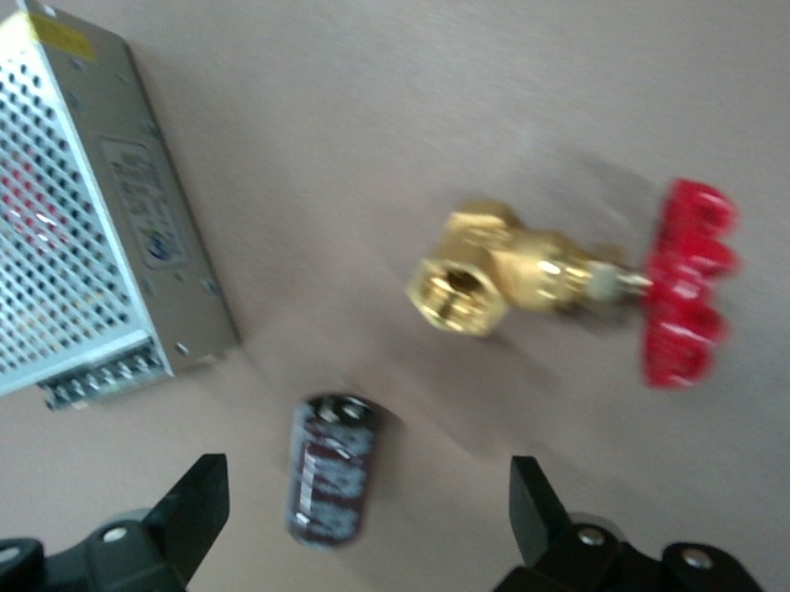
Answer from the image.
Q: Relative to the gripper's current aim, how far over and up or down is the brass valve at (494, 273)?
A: Slide 3.5cm to the right and 7.3cm up.
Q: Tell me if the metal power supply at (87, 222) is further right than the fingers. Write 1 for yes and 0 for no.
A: 0
